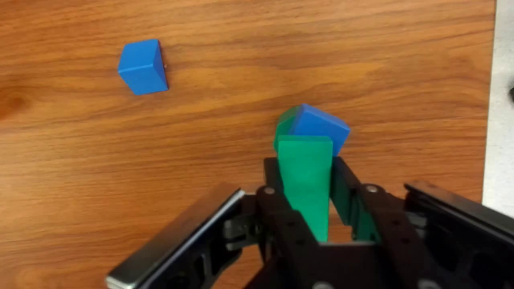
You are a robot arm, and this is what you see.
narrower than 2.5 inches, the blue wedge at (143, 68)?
Yes
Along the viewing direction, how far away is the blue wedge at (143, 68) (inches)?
8.7 inches
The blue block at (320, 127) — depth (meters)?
0.175 meters
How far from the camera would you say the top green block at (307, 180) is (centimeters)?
15.9 centimeters
